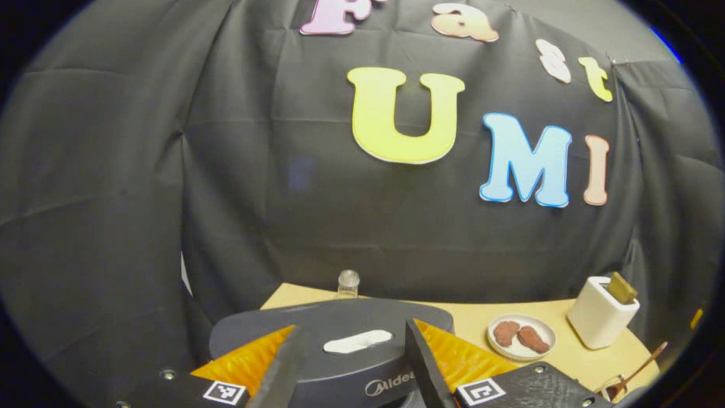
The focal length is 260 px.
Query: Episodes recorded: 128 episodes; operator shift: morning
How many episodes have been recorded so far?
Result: 128 episodes
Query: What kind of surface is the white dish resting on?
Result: A light wood-coloured tabletop
Query: Camera-to-pixel (214, 263) range? I need it in cm.
Result: around 75.4 cm
Query: Which would the camera see as farther away: pixel (518, 340) or pixel (465, 114)?
Result: pixel (465, 114)
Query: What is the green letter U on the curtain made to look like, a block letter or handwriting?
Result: The letter U is yellow, not green, and it looks like a block letter.
Query: What depth does the camera see pixel (355, 63) at? I need it in cm.
Result: around 66.3 cm
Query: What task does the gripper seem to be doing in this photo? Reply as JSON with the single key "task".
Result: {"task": "reaching toward a dark Midea appliance on a table"}
Query: How much distance separates the camera from the plate at pixel (522, 338)? I need it in cm.
Result: around 46.0 cm
